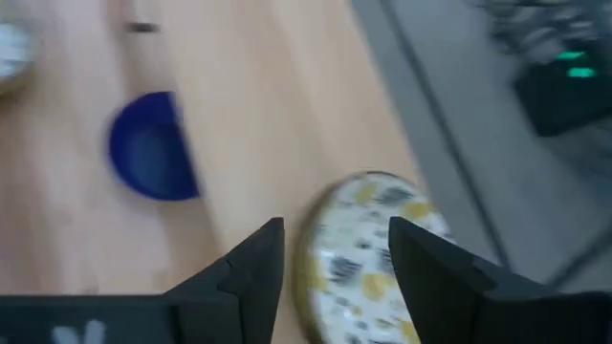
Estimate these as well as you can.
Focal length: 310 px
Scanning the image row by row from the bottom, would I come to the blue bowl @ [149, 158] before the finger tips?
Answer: No
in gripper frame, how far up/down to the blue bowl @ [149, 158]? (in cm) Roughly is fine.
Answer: Down: 5 centimetres
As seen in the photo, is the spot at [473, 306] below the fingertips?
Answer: Yes
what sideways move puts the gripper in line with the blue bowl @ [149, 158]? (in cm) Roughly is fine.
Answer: Left: 18 centimetres
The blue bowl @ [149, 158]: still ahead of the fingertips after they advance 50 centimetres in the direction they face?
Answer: No
